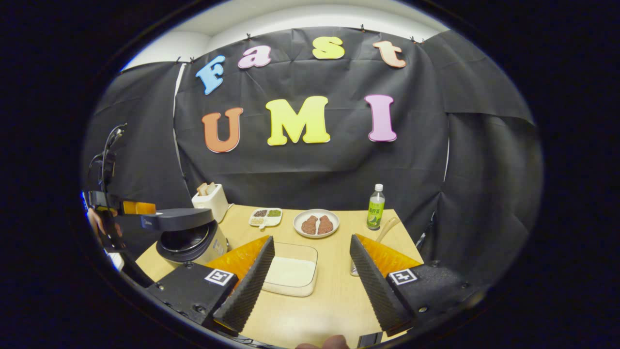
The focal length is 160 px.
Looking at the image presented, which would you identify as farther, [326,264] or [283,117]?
[283,117]

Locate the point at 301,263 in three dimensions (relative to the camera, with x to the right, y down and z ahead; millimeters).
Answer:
(-26, 294, 408)

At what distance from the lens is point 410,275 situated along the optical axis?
0.06m

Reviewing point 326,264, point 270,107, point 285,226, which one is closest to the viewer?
point 326,264

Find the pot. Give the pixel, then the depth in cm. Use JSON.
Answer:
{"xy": [193, 247], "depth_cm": 26.8}

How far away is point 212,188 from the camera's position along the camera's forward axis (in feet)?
2.29

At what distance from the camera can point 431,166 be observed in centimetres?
75.0

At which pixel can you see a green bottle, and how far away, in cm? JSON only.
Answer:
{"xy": [376, 208], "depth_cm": 56.2}

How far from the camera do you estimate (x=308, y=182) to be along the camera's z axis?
90.1 cm

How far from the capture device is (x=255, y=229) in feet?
2.13

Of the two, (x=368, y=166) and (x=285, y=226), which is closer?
(x=285, y=226)

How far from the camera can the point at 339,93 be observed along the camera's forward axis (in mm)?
759

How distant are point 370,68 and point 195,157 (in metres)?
1.28

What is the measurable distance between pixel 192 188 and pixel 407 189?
1.42 meters

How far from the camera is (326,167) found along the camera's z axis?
87.2 centimetres

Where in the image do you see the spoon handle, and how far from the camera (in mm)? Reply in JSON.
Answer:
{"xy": [388, 227], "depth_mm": 371}

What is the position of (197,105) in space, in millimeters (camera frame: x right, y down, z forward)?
(-740, -540, 710)

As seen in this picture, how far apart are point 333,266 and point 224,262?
0.45 m

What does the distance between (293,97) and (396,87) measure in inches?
25.02

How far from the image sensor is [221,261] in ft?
0.27
